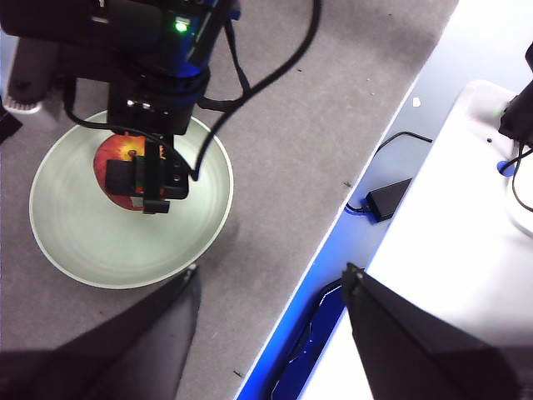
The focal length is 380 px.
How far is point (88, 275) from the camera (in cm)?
36.2
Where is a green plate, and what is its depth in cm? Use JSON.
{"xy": [82, 242], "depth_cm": 37.9}
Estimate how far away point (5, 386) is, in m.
0.052
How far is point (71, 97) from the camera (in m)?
0.268
